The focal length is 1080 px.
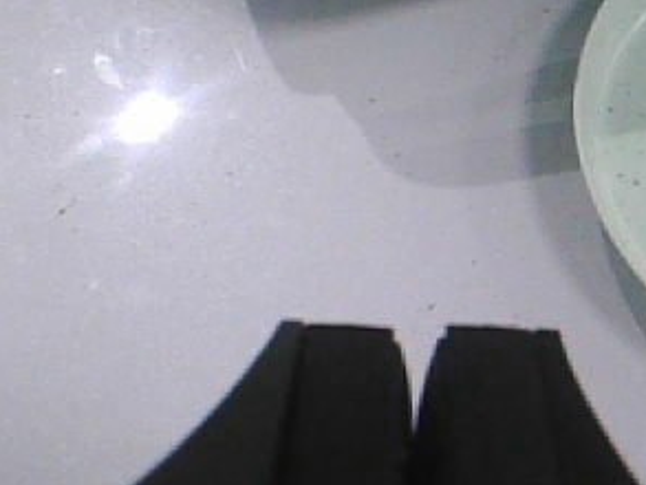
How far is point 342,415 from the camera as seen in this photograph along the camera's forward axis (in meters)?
0.099

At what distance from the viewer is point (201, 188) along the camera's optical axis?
14.57 inches

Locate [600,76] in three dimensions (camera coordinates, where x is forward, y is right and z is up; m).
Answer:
(0.360, 0.095, 0.057)

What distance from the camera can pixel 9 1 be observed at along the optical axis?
15.95 inches

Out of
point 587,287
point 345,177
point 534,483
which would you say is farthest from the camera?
point 345,177

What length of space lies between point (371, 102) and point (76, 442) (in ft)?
0.478

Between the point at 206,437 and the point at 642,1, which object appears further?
the point at 642,1

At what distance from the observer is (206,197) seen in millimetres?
369

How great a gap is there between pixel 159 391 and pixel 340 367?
246 millimetres

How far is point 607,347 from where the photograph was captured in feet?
1.101

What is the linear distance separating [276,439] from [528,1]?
1.051 ft

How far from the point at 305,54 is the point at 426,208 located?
7.5cm

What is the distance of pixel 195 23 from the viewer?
0.395 meters

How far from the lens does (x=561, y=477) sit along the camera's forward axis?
3.48 inches

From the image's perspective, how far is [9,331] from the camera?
357 millimetres

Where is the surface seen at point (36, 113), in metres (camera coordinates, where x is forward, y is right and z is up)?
(0.386, -0.099, 0.045)

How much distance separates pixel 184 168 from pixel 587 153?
136mm

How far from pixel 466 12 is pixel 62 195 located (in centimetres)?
15.5

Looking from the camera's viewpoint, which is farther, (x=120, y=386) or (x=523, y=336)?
(x=120, y=386)

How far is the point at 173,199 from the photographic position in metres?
0.370

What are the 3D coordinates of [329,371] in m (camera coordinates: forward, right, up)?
(0.106, 0.001, -0.012)

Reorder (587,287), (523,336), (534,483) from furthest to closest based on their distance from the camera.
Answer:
(587,287), (523,336), (534,483)

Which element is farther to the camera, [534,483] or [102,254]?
[102,254]
